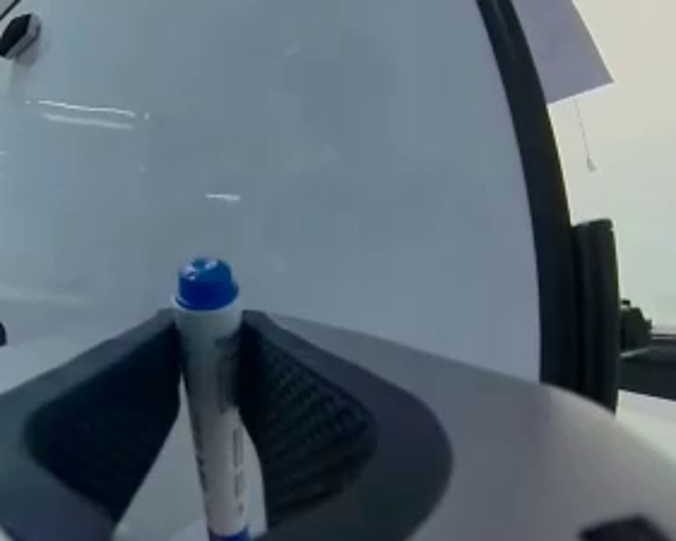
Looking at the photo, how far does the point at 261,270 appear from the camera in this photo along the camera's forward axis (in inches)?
10.24

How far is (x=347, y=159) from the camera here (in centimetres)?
23.6

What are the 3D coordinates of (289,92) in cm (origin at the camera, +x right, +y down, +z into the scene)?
(-3.0, -12.9, 24.5)

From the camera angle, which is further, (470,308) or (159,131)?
(159,131)

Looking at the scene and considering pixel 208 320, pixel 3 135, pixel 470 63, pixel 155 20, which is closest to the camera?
pixel 208 320

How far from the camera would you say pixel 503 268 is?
211mm

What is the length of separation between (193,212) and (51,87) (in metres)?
0.361

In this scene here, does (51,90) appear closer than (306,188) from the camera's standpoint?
No

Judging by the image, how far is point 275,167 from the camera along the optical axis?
253 millimetres

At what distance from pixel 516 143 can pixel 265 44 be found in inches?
7.77

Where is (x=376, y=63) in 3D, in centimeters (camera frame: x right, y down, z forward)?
(3.4, -13.4, 22.4)

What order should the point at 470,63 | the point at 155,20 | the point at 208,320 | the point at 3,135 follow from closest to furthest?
1. the point at 208,320
2. the point at 470,63
3. the point at 155,20
4. the point at 3,135

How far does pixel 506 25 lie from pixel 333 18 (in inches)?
4.80

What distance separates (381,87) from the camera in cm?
22.4

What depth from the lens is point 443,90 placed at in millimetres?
213

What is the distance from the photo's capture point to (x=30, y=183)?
376mm

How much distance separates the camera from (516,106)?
19.9 centimetres

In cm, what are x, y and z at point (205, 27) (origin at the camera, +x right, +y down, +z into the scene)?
(-11.3, -22.3, 26.8)

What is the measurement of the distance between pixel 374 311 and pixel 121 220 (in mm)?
247

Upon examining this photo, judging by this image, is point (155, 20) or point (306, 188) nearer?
point (306, 188)

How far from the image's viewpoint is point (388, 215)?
0.756 ft

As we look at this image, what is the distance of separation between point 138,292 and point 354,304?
19.5 centimetres

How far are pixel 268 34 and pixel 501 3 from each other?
0.176 m
